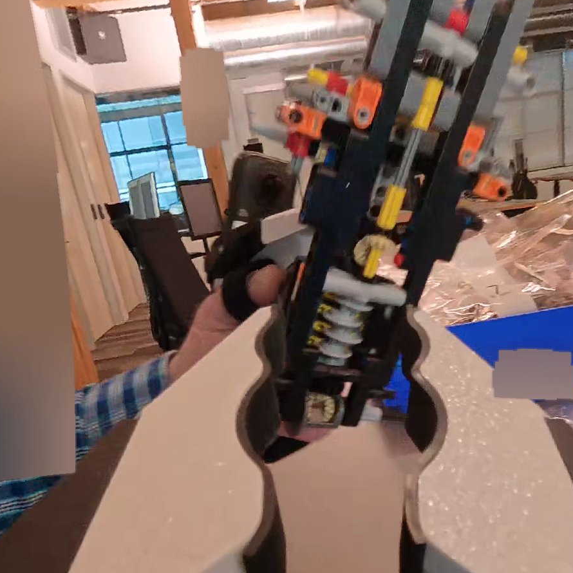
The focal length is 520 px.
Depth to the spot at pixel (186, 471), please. Along the camera's viewing axis, the spot at pixel (186, 471) is 8.0 cm out.
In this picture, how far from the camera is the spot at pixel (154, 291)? From where the picture was taken, the spot at pixel (154, 291) is about 153.7 cm away.
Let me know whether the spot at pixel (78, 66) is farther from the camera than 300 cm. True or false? true
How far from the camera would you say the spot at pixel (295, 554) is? In this image, the depth of the spot at pixel (295, 554) is roughly 34.8 cm.
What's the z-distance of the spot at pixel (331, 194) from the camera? The camera is separated from the spot at pixel (331, 194) by 16.4 cm.
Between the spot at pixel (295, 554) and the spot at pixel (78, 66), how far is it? The spot at pixel (295, 554) lies at a distance from the spot at pixel (78, 66) of about 602.8 cm.
